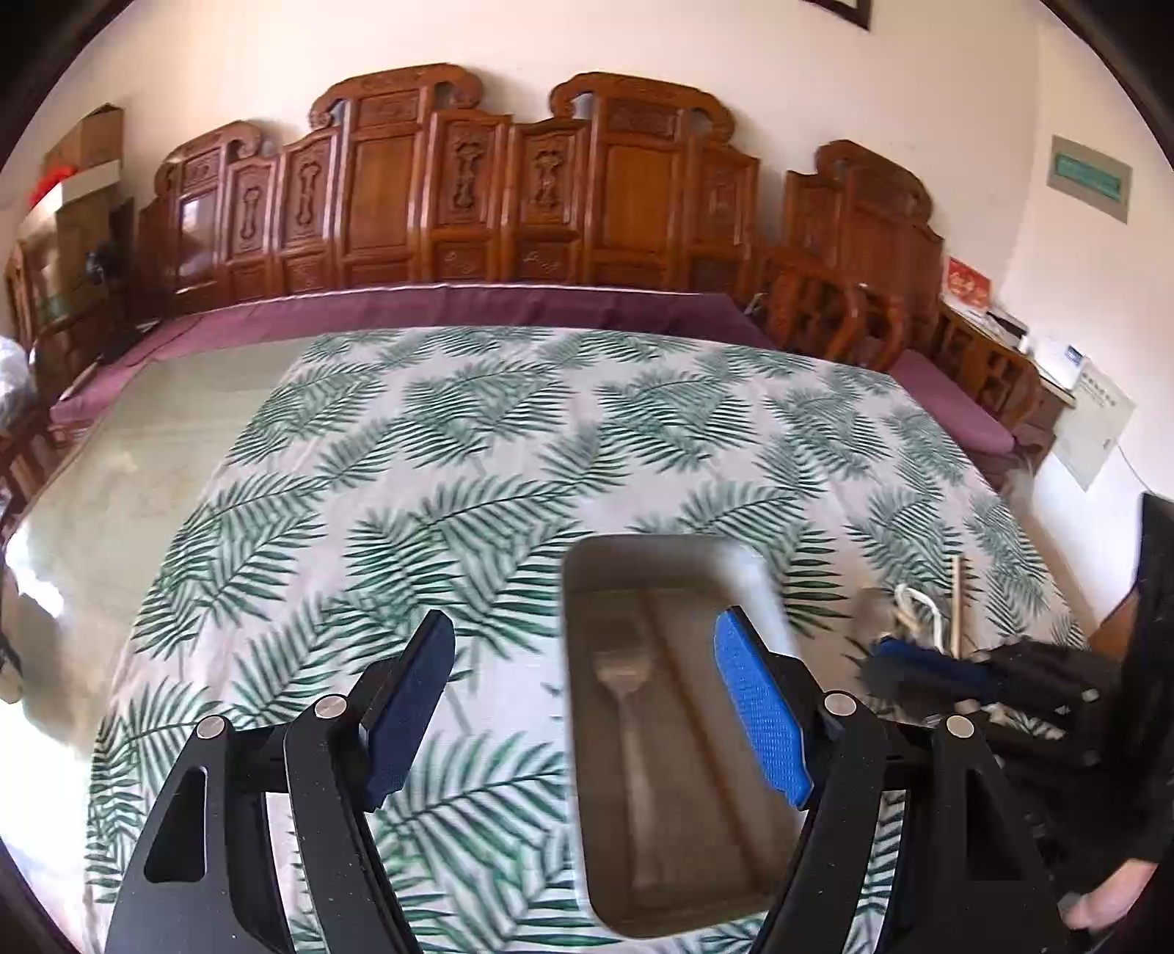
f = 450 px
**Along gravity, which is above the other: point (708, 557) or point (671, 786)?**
point (708, 557)

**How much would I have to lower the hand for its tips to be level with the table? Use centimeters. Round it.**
13

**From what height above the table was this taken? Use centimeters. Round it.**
24

